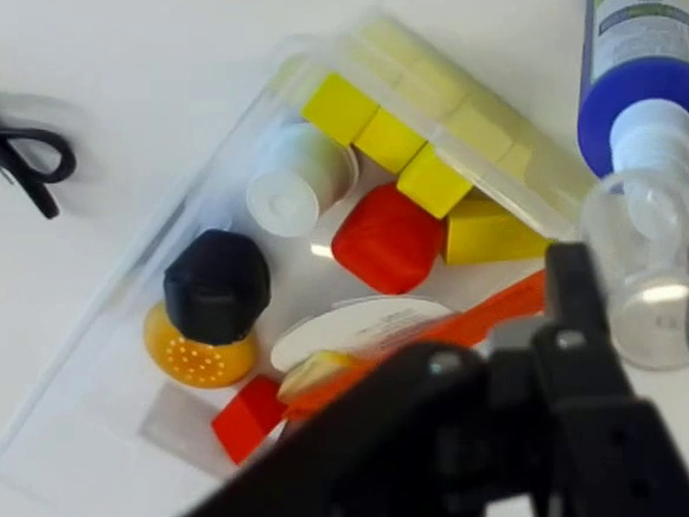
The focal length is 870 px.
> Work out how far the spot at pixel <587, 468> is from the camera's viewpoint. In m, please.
~0.09 meters
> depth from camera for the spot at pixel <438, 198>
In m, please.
~0.42 meters
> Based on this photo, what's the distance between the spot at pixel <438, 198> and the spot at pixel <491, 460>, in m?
~0.31 meters
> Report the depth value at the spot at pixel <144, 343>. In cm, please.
~56 centimeters
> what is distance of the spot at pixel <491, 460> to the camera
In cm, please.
~12 centimeters
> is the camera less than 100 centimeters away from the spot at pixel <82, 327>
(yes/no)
yes
